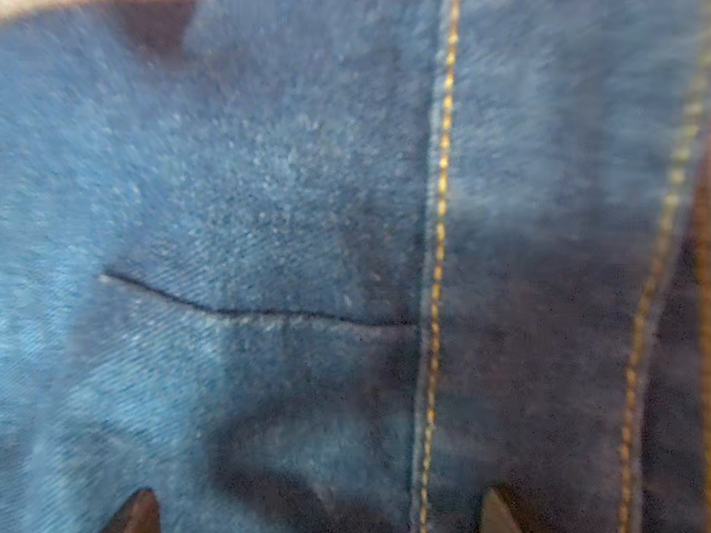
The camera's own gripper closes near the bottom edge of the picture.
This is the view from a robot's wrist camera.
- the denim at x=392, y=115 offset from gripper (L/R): Right: 0.017 m.
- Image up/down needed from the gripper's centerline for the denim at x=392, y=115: Up.
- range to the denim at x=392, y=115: 0.110 m.
